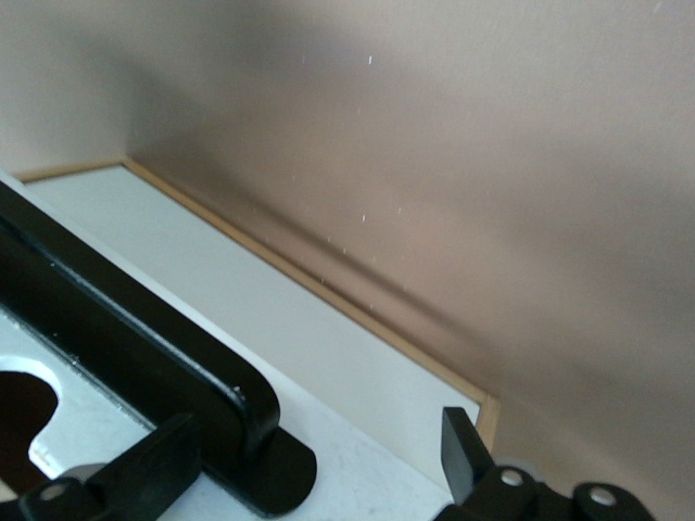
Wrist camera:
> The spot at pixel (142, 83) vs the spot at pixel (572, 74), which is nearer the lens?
spot at pixel (572, 74)
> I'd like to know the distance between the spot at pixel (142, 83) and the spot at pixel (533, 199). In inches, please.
10.7
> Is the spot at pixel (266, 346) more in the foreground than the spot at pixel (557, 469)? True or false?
true
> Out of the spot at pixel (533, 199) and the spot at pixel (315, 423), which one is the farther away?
spot at pixel (533, 199)
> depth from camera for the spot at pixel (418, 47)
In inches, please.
8.3
